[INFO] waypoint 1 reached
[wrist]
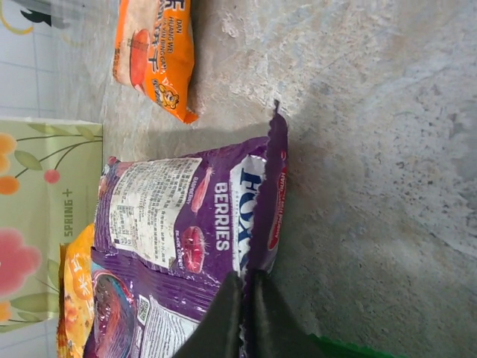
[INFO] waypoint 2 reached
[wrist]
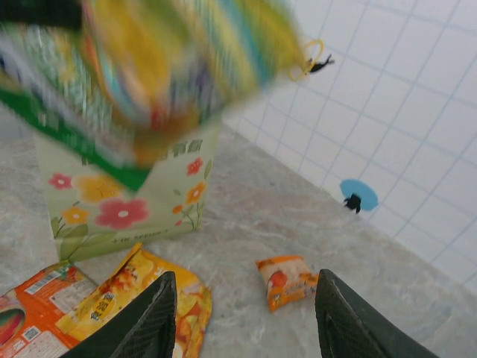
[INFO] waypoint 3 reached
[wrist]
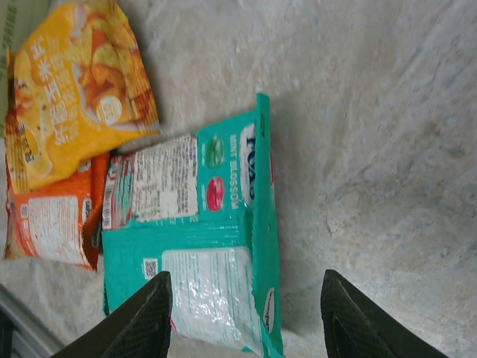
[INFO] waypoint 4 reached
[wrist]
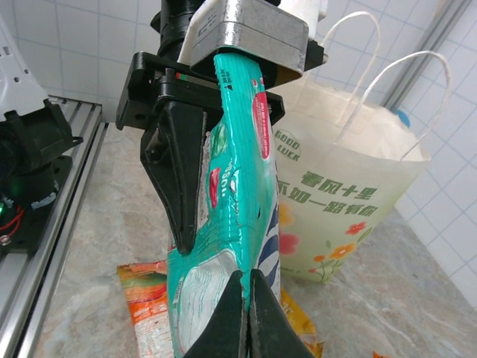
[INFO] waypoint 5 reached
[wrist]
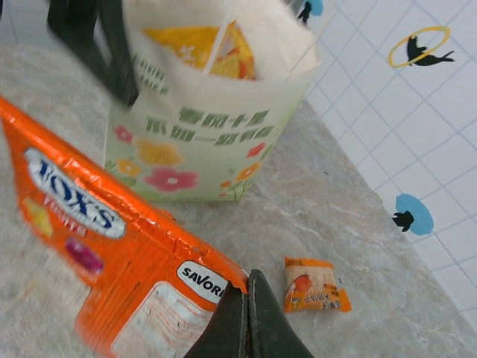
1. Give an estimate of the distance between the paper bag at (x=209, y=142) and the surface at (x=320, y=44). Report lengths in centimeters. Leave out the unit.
55.5
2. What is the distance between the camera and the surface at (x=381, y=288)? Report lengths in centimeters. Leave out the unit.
48.0
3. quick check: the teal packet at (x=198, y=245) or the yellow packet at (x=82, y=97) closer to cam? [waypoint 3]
teal packet
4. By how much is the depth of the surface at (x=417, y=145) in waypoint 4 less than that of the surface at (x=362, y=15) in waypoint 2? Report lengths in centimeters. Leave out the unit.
18.7
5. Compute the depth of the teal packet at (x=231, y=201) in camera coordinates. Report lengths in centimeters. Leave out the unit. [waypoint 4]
10.2
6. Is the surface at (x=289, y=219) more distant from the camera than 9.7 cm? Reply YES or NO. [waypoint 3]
YES
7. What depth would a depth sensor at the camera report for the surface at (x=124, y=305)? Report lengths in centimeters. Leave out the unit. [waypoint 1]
14.9
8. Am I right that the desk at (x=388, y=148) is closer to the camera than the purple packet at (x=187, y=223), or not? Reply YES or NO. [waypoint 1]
YES
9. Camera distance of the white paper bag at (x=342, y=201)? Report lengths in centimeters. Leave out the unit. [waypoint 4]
32.4
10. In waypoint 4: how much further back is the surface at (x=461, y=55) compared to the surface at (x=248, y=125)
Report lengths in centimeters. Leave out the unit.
54.3
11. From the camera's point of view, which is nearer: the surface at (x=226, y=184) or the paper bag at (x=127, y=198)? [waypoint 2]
paper bag at (x=127, y=198)
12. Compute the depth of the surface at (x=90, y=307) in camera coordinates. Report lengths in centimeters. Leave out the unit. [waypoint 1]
21.4
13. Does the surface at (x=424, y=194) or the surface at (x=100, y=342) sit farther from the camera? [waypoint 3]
surface at (x=424, y=194)
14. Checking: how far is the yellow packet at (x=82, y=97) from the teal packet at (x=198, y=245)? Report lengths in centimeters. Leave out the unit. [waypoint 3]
14.5
